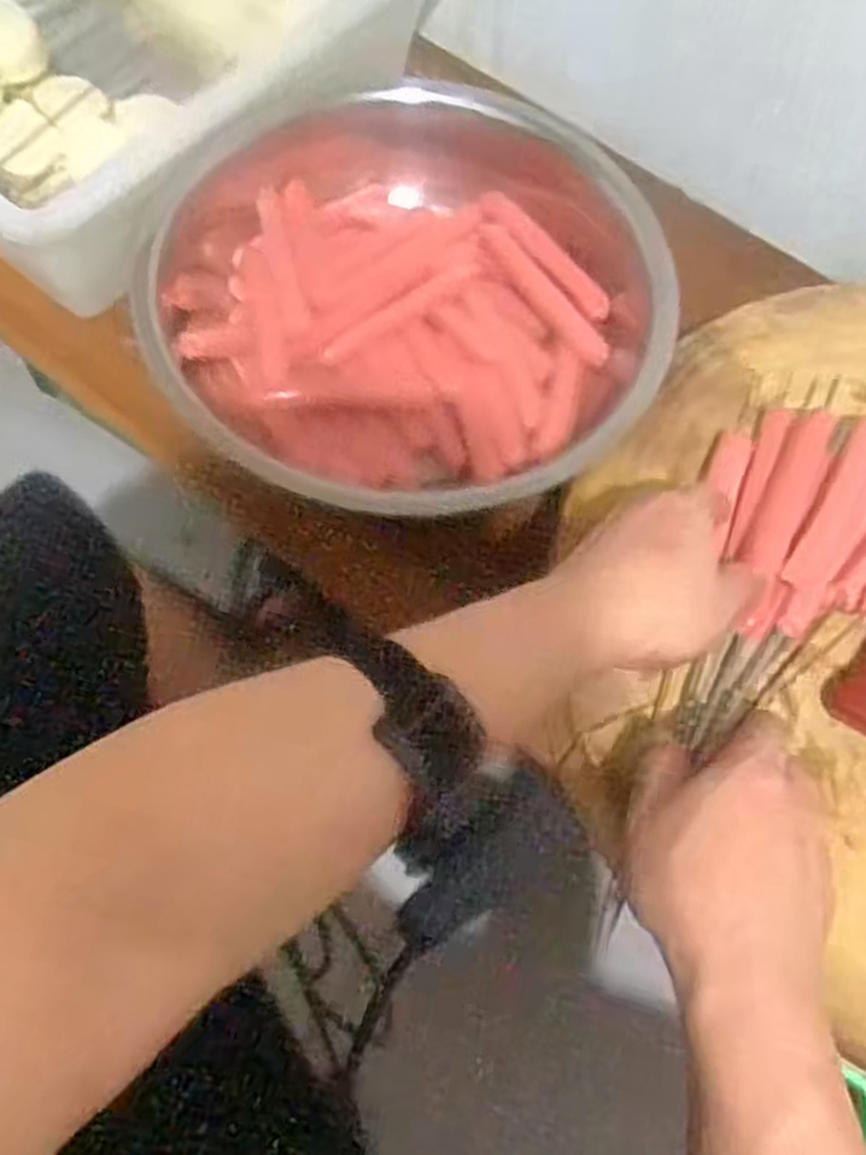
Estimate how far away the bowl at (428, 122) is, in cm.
59.5
